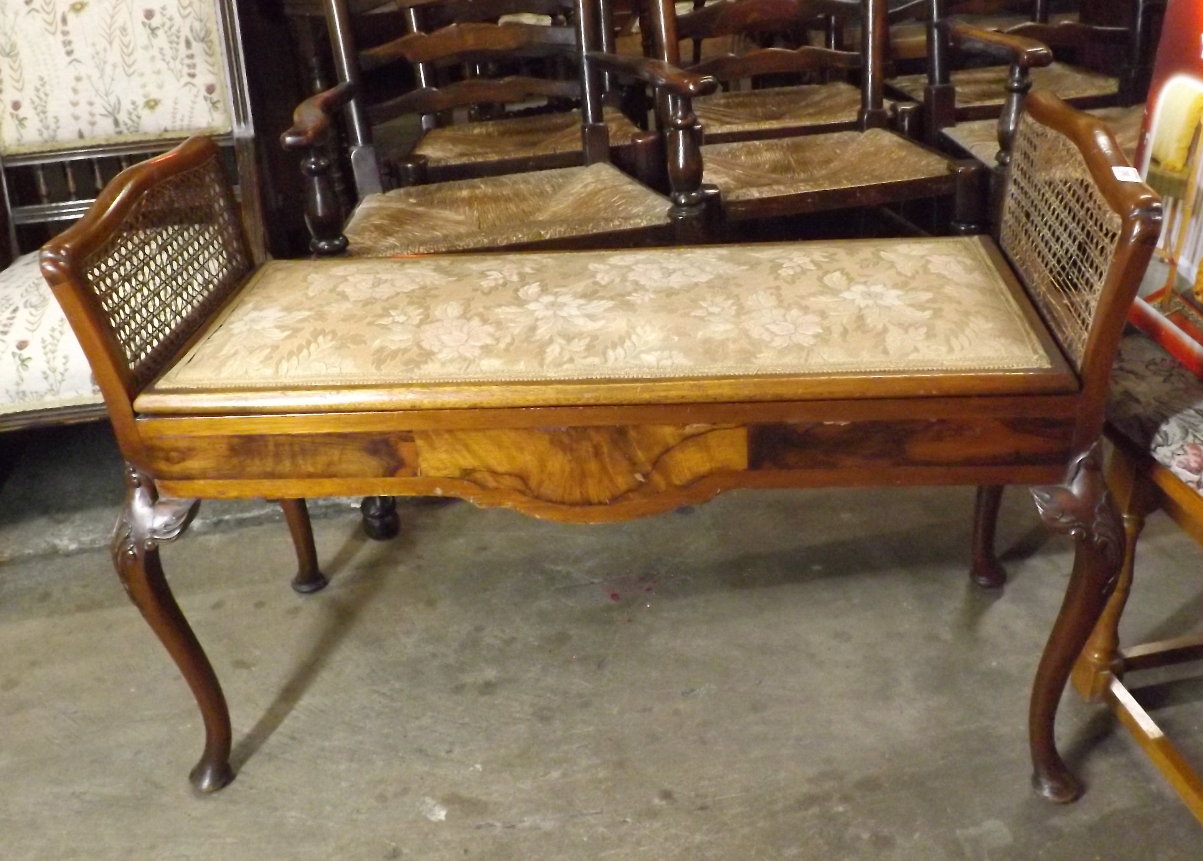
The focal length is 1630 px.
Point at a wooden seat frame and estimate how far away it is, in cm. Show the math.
Position in the image: (615, 431)
Edge pixels: (118, 439), (1095, 431)
Span in the image = √((1095 − 118)² + (439 − 431)²) = 977 px
True span ≈ 94.0 cm
Depth = focal length × true span ÷ span in the image = 1630 × 94.0 ÷ 977 = 156.8 cm
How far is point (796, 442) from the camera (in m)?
1.566
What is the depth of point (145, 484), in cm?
162.9
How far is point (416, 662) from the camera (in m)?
2.037
